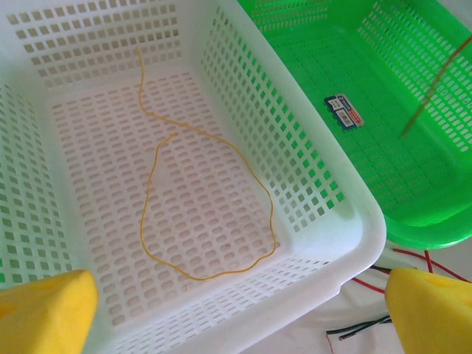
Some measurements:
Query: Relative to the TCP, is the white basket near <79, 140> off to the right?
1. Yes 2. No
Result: 2
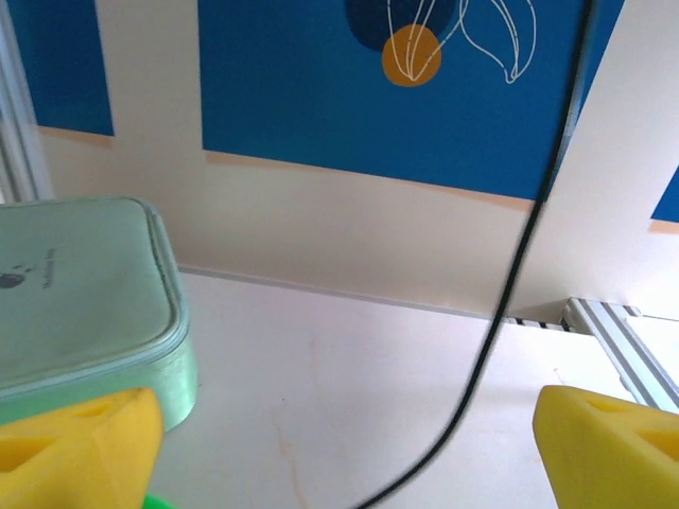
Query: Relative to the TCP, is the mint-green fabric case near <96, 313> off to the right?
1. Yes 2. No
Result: 2
